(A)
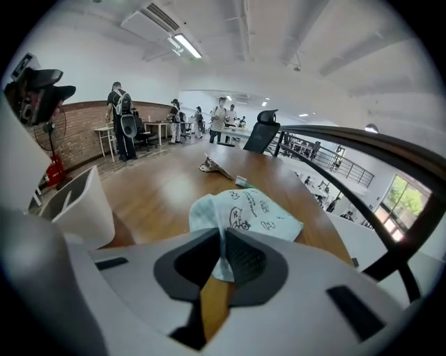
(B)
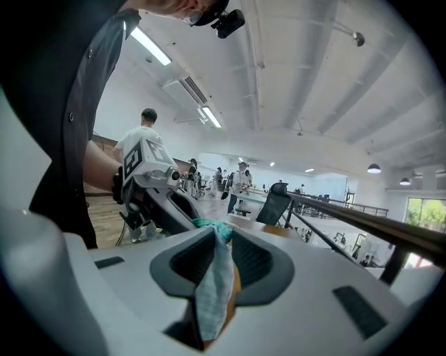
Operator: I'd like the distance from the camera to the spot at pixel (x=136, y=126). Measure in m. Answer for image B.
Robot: approximately 2.18 metres
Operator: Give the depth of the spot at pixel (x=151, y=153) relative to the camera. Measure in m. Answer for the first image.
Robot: approximately 2.40 metres
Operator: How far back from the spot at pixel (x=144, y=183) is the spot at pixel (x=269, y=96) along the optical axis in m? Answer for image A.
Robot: approximately 2.72 metres
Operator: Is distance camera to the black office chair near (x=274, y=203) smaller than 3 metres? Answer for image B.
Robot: yep
